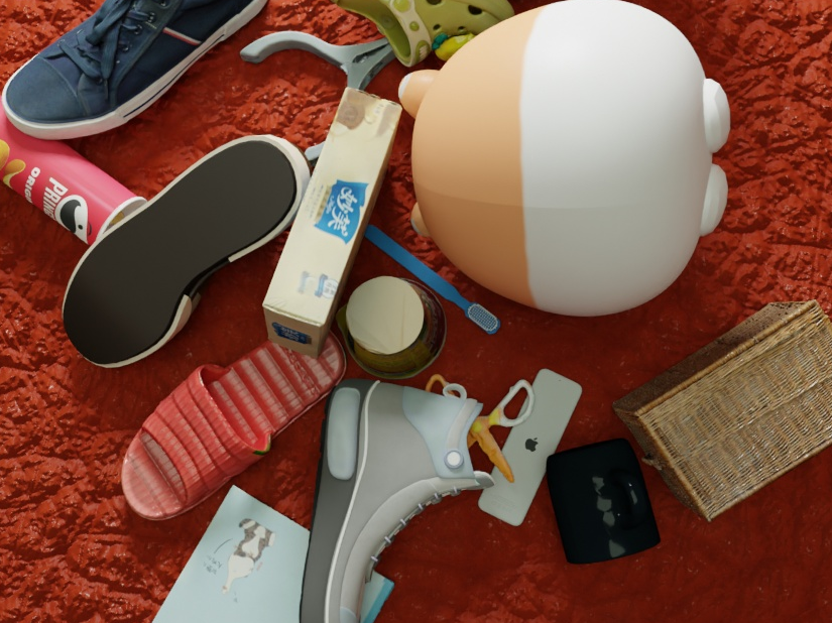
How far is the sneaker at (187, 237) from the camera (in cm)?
88.4
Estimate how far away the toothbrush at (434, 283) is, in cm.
90.1
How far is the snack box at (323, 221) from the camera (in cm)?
82.6
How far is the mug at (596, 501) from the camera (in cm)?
81.1
